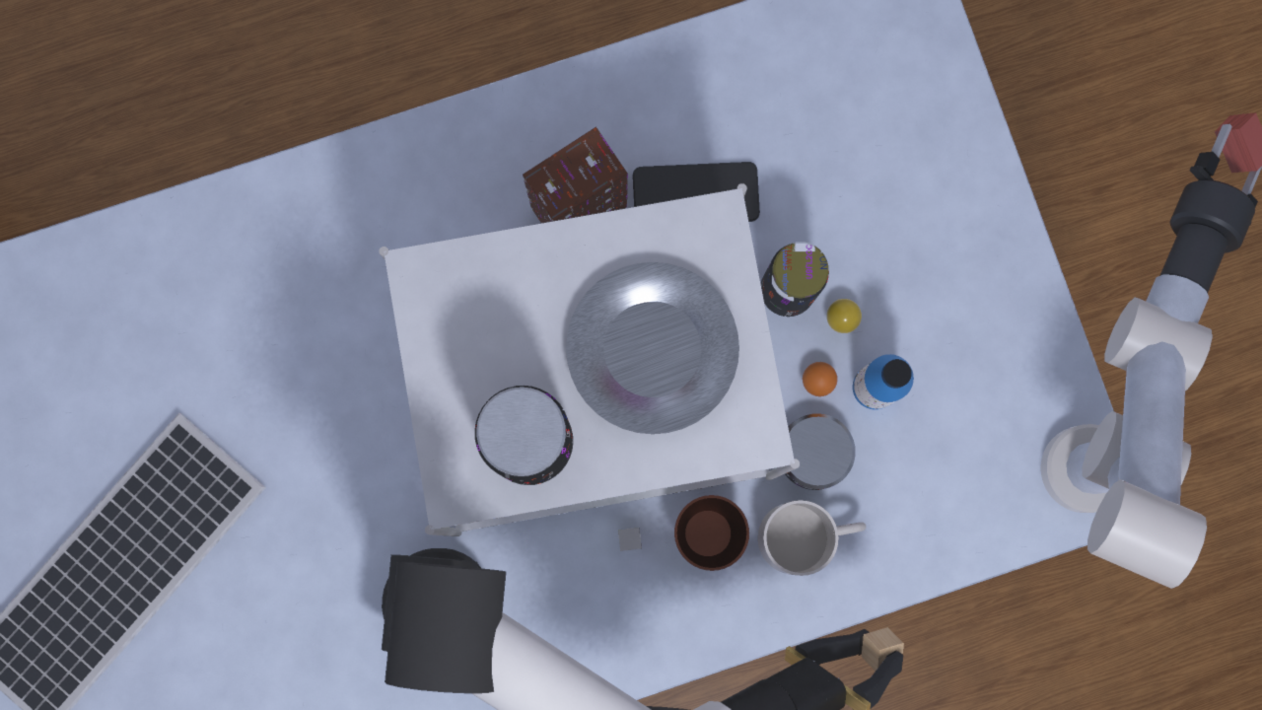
<question>Edge to edge, how wide is the plate at (653,348)?</question>
<answer>Close to 0.17 m.</answer>
<question>How far off is the box at (578,180) from whoever took this picture?</question>
<answer>It's roughly 1.71 m from the lens.</answer>
<question>I'd like the distance from the camera to the keyboard at (120,567).</question>
<answer>Around 1.82 m.</answer>
<question>How much distance lies between the ball at (844,316) and the box at (578,180), point to point?</question>
<answer>I get 0.35 m.</answer>
